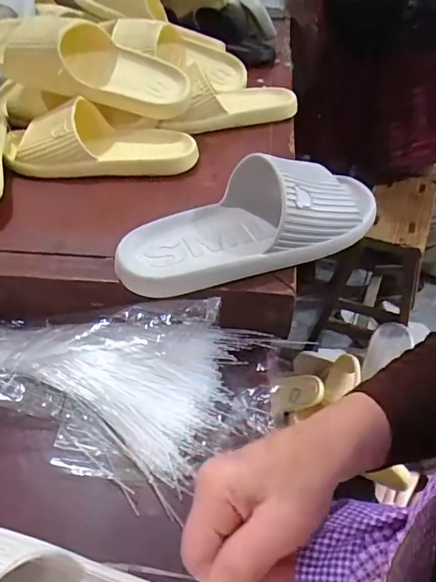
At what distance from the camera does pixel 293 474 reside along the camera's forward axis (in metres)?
0.24

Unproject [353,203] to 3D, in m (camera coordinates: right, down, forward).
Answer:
(0.134, -0.086, 0.447)

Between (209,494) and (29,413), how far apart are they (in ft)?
0.71

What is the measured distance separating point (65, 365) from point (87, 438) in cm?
7.2

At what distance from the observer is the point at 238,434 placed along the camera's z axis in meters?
0.38

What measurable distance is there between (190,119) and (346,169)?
0.67m

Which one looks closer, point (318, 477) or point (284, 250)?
point (318, 477)

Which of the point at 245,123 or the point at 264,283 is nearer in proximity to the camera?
the point at 264,283

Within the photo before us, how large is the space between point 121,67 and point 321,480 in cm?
55.5

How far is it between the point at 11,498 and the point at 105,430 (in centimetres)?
8.5

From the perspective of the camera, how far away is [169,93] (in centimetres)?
58.2

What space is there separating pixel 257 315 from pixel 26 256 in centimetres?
23.2

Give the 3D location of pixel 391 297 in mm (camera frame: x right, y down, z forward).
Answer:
(602, 21, 1575)

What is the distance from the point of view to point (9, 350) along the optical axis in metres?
0.43

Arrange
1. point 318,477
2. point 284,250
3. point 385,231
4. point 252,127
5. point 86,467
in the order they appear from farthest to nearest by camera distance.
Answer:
point 385,231 → point 252,127 → point 284,250 → point 86,467 → point 318,477

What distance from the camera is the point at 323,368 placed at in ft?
3.96

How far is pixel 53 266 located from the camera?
1.422 feet

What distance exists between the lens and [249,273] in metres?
0.41

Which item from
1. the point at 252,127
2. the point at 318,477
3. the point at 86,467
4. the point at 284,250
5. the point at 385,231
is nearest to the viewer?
the point at 318,477

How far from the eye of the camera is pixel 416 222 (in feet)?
3.75

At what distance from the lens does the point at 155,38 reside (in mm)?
624

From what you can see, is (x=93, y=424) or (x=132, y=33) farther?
(x=132, y=33)

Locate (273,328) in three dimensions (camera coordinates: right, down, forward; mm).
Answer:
(52, 35, 424)
